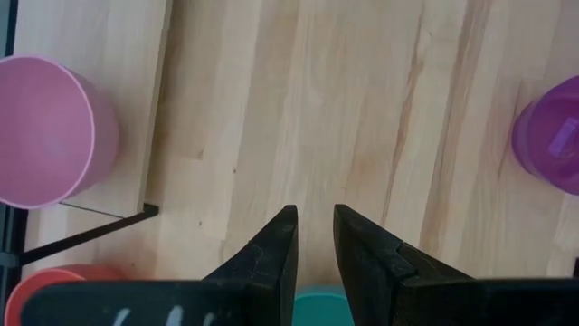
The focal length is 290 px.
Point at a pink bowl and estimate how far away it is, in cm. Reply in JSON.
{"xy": [59, 128], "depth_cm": 34.1}
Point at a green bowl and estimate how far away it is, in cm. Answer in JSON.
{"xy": [320, 303], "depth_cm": 35.4}
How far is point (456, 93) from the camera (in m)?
0.332
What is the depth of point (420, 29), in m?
0.335
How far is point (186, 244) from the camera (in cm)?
38.9
